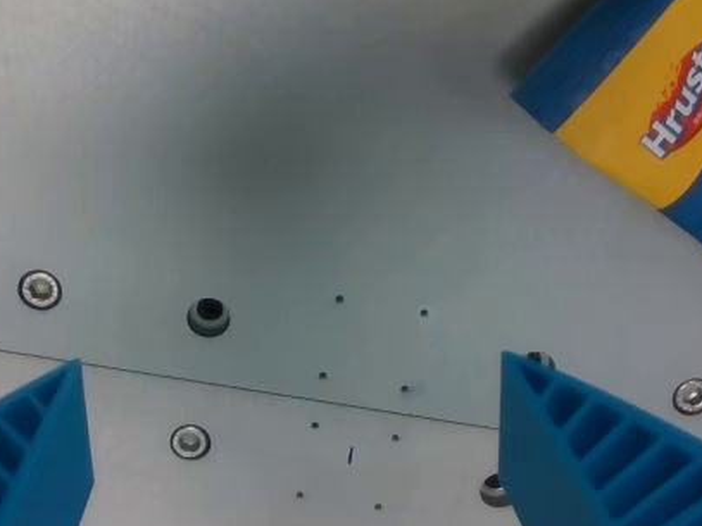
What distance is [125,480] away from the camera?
1.514 feet

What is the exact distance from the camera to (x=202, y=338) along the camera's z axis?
44.0cm

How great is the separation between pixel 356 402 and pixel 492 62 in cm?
15.4

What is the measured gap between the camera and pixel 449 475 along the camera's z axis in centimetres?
47.2

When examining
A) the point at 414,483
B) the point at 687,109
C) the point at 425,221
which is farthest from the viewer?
the point at 414,483

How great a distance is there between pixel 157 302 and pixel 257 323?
4.3 centimetres

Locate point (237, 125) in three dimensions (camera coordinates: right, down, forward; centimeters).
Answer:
(-4.4, -5.4, 40.8)

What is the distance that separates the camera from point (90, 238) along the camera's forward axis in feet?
1.379

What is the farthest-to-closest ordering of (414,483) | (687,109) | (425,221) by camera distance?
1. (414,483)
2. (425,221)
3. (687,109)

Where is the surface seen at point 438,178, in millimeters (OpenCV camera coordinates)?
(35, -33, 422)

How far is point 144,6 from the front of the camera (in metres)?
0.389

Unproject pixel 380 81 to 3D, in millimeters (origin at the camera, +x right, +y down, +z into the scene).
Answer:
(11, -69, 407)

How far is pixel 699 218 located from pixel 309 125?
5.95 inches

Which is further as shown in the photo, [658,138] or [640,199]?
[640,199]

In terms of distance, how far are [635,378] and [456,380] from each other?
7.7 cm

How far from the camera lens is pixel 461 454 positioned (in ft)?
1.538

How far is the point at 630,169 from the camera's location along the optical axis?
39.6 cm

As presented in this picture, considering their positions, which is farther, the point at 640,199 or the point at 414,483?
the point at 414,483

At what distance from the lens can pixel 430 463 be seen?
0.469 metres

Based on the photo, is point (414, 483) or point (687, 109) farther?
point (414, 483)

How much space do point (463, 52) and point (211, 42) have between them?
0.095 meters

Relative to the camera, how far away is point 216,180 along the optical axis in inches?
16.36

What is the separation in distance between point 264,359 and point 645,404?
0.550ft
